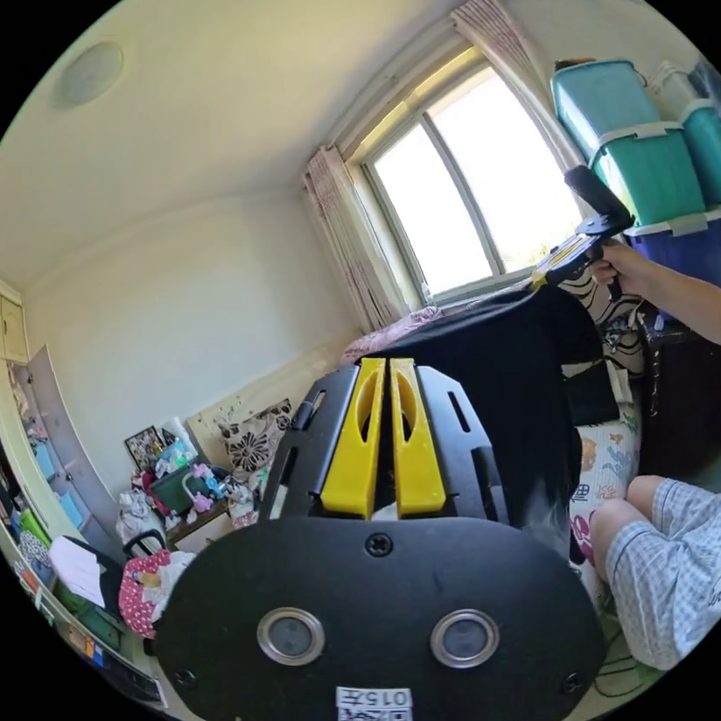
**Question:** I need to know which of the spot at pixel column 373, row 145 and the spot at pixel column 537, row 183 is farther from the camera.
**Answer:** spot at pixel column 373, row 145

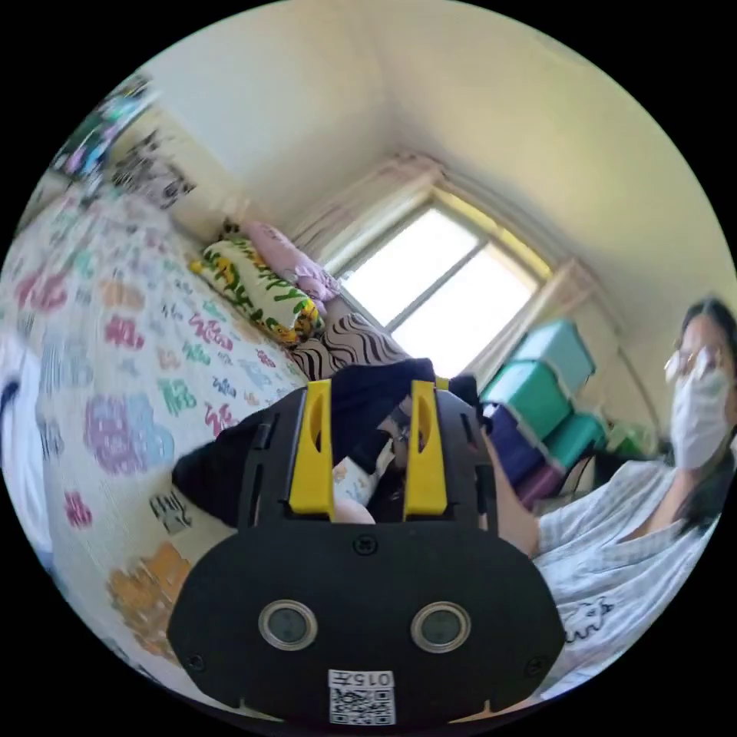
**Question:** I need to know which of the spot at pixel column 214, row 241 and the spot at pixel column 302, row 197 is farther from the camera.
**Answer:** spot at pixel column 302, row 197

